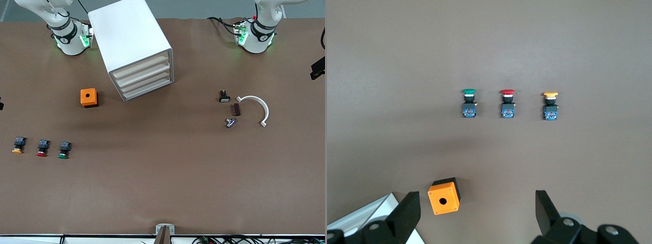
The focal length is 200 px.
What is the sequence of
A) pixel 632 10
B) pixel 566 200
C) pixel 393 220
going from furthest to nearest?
pixel 566 200
pixel 632 10
pixel 393 220

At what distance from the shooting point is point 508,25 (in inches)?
20.98

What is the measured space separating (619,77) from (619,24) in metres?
0.144

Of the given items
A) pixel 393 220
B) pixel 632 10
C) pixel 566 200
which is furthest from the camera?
pixel 566 200

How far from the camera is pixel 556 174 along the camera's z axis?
62.2cm

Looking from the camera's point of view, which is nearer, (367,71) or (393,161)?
(367,71)

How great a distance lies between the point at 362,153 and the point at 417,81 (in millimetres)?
289

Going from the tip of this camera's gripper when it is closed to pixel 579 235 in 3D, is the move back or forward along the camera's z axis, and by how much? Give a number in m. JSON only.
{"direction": "back", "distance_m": 0.067}

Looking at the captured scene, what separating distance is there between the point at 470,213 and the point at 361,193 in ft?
1.183

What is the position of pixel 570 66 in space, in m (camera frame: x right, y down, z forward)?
(0.225, -0.159, 0.556)

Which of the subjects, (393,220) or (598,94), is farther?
(598,94)

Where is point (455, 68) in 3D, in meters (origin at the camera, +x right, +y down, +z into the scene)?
(-0.099, -0.153, 0.556)

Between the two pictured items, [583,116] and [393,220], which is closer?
[393,220]

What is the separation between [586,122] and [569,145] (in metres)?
0.088

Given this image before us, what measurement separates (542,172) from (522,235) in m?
0.241

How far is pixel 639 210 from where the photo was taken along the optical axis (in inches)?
25.51

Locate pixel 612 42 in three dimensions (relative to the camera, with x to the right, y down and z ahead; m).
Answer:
(0.340, -0.224, 0.542)

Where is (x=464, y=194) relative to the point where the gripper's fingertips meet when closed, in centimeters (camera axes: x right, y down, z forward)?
(-7.4, 17.0, 47.1)

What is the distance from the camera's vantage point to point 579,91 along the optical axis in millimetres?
570

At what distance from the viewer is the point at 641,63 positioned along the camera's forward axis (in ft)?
1.815

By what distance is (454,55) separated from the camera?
0.549 m

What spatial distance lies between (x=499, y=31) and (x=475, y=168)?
0.409 m

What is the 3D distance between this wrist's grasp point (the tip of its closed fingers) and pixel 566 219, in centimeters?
7.8

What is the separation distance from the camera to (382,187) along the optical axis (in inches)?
24.78

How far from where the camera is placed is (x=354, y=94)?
1.871ft

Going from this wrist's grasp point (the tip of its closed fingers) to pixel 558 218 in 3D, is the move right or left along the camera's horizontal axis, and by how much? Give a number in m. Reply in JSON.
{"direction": "right", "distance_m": 0.050}

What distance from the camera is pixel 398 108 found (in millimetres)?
579
